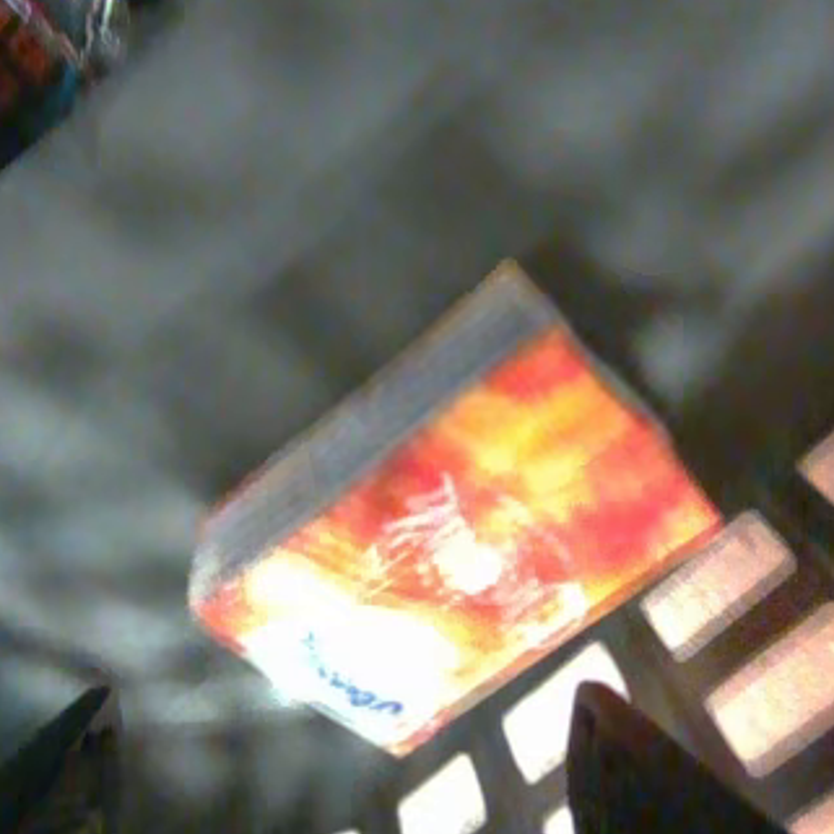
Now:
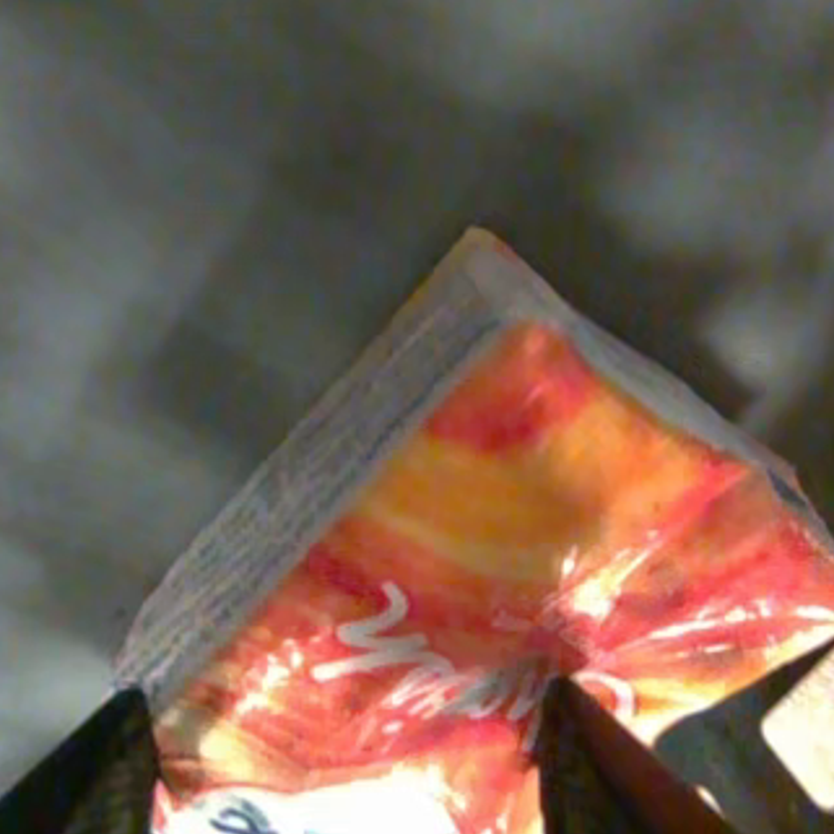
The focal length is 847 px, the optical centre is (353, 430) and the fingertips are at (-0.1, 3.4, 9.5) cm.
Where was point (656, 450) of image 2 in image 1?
[609, 411]
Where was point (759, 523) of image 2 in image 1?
[661, 463]
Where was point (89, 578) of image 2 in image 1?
[207, 446]
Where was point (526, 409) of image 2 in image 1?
[544, 374]
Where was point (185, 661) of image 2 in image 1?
[285, 518]
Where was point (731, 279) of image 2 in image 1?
[666, 304]
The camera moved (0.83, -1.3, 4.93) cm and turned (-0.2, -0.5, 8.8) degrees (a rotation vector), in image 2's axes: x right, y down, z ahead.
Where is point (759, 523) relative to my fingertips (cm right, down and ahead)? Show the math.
In image 1: (661, 463)
Lens distortion: small
With the camera's turn undone = (661, 463) rotated by (0.2, 0.5, -8.8) degrees = (671, 412)
Disparity in y = 412 - 523 = -111 px
Pixels from centre = 412 - 430 = -18 px
Depth = (focal length × move down - pixels from centre × move ahead) / disparity = (847 × (-1.3) - (-18) × 4.93) / (-111) = (-1101.1 - (-88.74)) / (-111) = -1012.36 / (-111) = 9.1 cm
Right of the camera = (x - centre x) × depth / focal length = (759 - 353) × 9.1 / 847 = 4.4 cm
Down from the camera = (y - centre y) × depth / focal length = (523 - 430) × 9.1 / 847 = 1.0 cm
From the fingertips = (right, down, depth) - fingertips = (4.4, 1.0, 9.1) - (-0.1, 3.4, 9.5) = (4.5, -2.4, -0.4) cm
Would closing now pinch that exact spot? no
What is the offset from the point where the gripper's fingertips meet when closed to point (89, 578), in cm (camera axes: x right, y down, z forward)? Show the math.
In image 1: (207, 446)
Lens distortion: small
With the camera's turn undone = (207, 446) rotated by (0.2, 0.5, -8.8) degrees = (219, 465)
Disparity in x = 219 - 89 = 130 px
Pixels from centre = 219 - 353 = -134 px
Depth = (focal length × move right - pixels from centre × move ahead) / disparity = (847 × 0.83 - (-134) × 4.93) / 130 = (703.01 - (-660.62)) / 130 = 1363.63 / 130 = 10.5 cm
Right of the camera = (x - centre x) × depth / focal length = (89 - 353) × 10.5 / 847 = -3.3 cm
Down from the camera = (y - centre y) × depth / focal length = (578 - 430) × 10.5 / 847 = 1.8 cm
From the fingertips = (right, down, depth) - fingertips = (-3.3, 1.8, 10.5) - (-0.1, 3.4, 9.5) = (-3.2, -1.6, 1.0) cm
Would closing now pinch that exact spot? no
